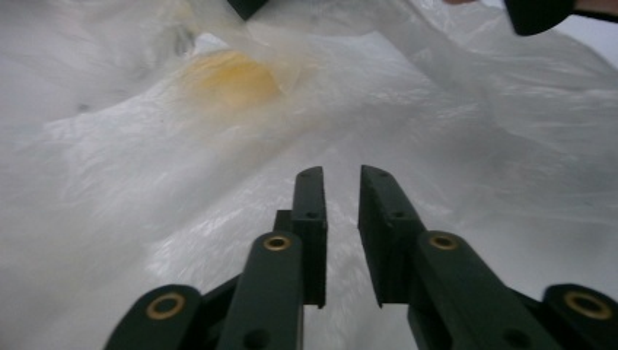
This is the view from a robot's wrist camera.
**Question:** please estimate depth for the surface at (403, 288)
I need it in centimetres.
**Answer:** 7.9

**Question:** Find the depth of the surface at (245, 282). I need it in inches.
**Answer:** 2.3

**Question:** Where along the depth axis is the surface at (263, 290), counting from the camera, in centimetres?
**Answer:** 5.7

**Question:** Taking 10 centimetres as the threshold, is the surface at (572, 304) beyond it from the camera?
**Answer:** no

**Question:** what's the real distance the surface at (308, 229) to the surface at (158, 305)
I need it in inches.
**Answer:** 1.4

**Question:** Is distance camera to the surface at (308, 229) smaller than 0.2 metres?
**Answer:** yes

